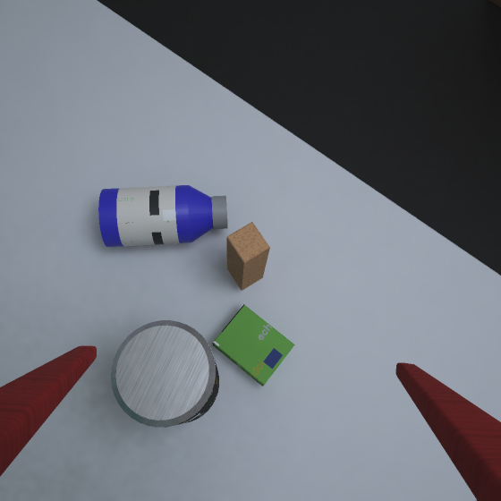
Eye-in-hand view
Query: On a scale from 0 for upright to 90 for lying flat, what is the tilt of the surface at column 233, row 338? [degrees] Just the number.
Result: 90
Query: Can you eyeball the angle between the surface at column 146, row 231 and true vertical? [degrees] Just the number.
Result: 37
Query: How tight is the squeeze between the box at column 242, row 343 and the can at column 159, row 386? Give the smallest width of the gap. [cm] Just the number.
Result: 0.9
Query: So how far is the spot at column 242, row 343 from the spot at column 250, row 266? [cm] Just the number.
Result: 7.3
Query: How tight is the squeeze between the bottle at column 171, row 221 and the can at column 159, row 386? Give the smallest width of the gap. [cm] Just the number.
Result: 8.7
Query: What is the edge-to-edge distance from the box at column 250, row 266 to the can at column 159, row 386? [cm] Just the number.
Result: 6.3
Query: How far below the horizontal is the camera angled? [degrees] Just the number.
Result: 72
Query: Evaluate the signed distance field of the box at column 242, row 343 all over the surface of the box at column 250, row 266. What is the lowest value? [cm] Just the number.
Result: 1.6
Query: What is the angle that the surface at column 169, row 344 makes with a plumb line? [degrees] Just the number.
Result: 90
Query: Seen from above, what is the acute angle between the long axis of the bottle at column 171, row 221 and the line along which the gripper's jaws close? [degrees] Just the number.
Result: 7
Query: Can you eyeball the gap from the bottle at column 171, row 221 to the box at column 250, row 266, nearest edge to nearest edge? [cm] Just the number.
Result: 2.6
